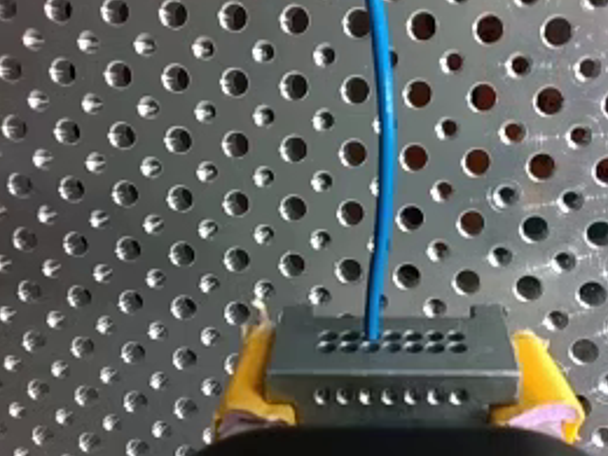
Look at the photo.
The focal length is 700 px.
Relative to the camera, the connector @ (394, 356) sits at a depth of 12.0 cm.
Comparing how far the surface at (33, 99) and the surface at (506, 225) are from the camera, the farther is the surface at (33, 99).
Looking through the camera, the surface at (408, 150) is about 23.0 cm away.
The camera's distance to the surface at (92, 321) comes out to 27.1 cm.
The z-distance from the camera to the surface at (206, 125) is 24.1 cm.
The 3D distance between the connector @ (394, 356) and the surface at (136, 349) comes to 17.4 cm.
The surface at (515, 8) lies at roughly 20.6 cm from the camera.
In this image, the depth of the surface at (136, 349) is roughly 27.4 cm.
